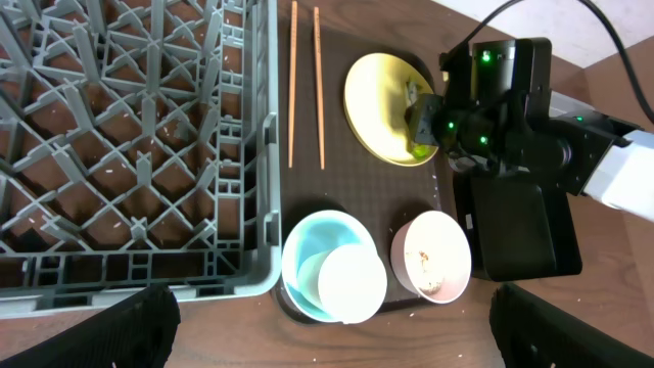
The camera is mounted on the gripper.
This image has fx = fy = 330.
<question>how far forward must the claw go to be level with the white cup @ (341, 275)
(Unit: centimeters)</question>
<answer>Roughly 17.9 centimetres.</answer>
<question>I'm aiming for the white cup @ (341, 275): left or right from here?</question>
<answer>Right, no doubt.</answer>
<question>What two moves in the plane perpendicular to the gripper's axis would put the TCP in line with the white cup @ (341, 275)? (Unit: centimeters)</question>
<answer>Move the gripper 1.2 centimetres to the right and 14.8 centimetres down.</answer>
